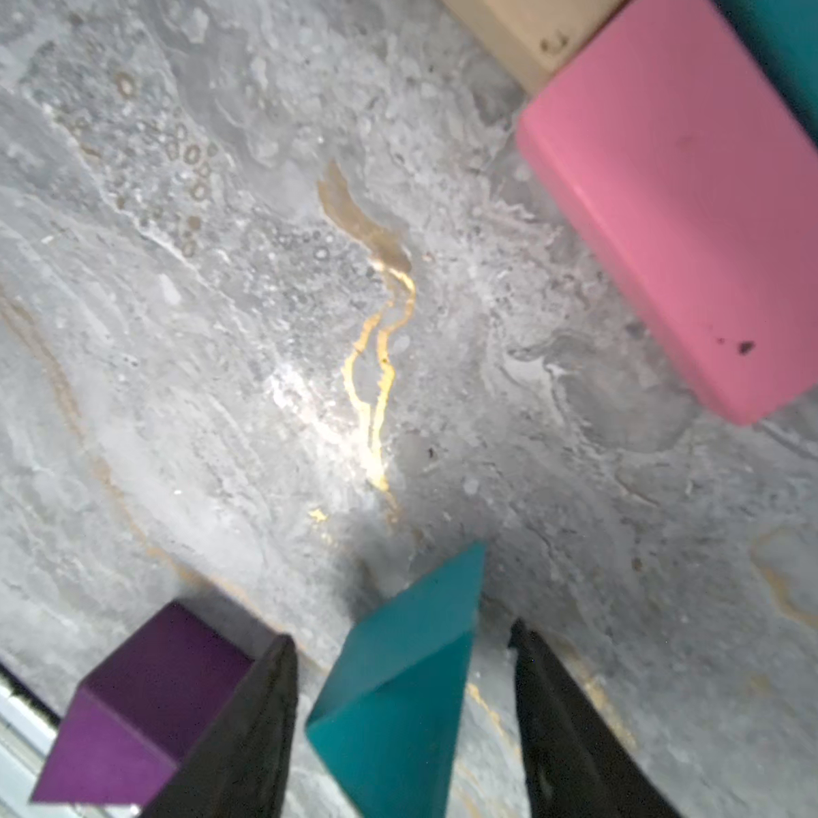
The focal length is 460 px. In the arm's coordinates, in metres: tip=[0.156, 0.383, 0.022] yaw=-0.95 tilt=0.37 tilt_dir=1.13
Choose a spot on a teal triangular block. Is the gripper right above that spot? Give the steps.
Teal triangular block: at (397, 701)
Spot straight below the gripper: (412, 660)
Error right in the picture ≈ 0.000 m
Error up in the picture ≈ 0.001 m
Picture right, in the arm's axes = (cos(yaw), sin(yaw)) = (cos(-0.95), sin(-0.95)) = (0.582, -0.813)
Picture up, in the arm's axes = (-sin(yaw), cos(yaw)) = (0.813, 0.582)
Move = error right × picture right + error up × picture up = 0.000 × (0.582, -0.813) + 0.001 × (0.813, 0.582) = (0.001, 0.001) m
Target = tip + move = (0.156, 0.383) + (0.001, 0.001) = (0.157, 0.384) m
Length of the move = √(0.001² + 0.001²) = 0.001 m
Lined up (within 0.02 m)? 0.001 < 0.02, so yes
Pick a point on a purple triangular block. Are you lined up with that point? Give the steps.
Purple triangular block: at (144, 709)
Spot straight below the gripper: (412, 660)
Error right in the picture ≈ -0.057 m
Error up in the picture ≈ -0.012 m
Picture right, in the arm's axes = (cos(yaw), sin(yaw)) = (cos(-0.95), sin(-0.95)) = (0.582, -0.813)
Picture up, in the arm's axes = (-sin(yaw), cos(yaw)) = (0.813, 0.582)
Move = error right × picture right + error up × picture up = -0.057 × (0.582, -0.813) + (-0.012) × (0.813, 0.582) = (-0.043, 0.039) m
Target = tip + move = (0.156, 0.383) + (-0.043, 0.039) = (0.113, 0.422) m
Length of the move = √((-0.043)² + 0.039²) = 0.058 m
Lined up (within 0.02 m)? 0.058 ≥ 0.02, so no
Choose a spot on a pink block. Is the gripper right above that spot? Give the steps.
Pink block: at (710, 213)
Spot straight below the gripper: (412, 660)
Error right in the picture ≈ 0.048 m
Error up in the picture ≈ 0.081 m
Picture right, in the arm's axes = (cos(yaw), sin(yaw)) = (cos(-0.95), sin(-0.95)) = (0.582, -0.813)
Picture up, in the arm's axes = (-sin(yaw), cos(yaw)) = (0.813, 0.582)
Move = error right × picture right + error up × picture up = 0.048 × (0.582, -0.813) + 0.081 × (0.813, 0.582) = (0.094, 0.008) m
Target = tip + move = (0.156, 0.383) + (0.094, 0.008) = (0.250, 0.391) m
Length of the move = √(0.094² + 0.008²) = 0.094 m
Lined up (within 0.02 m)? 0.094 ≥ 0.02, so no
